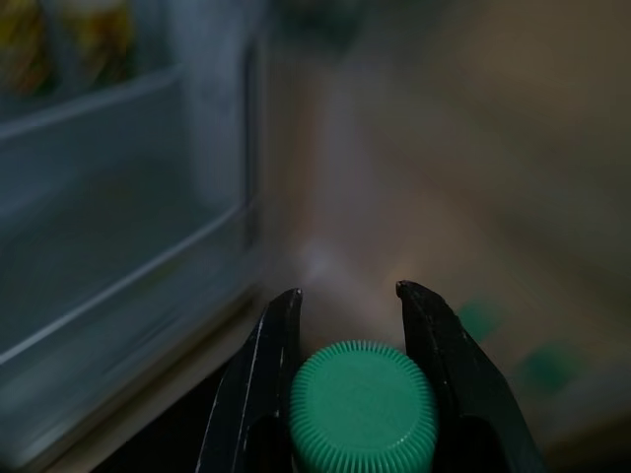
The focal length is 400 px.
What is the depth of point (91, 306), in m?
0.456
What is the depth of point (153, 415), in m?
0.565
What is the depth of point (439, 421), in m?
0.072
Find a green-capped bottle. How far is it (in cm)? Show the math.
Pixel: (363, 405)
Edge pixels: (291, 406), (435, 406)
Size in pixels = 435 - 291 = 144 px
Real size ≈ 2.7 cm
Distance = focal length * real size / size in pixels = 400 * 2.7 / 144 = 7.5 cm
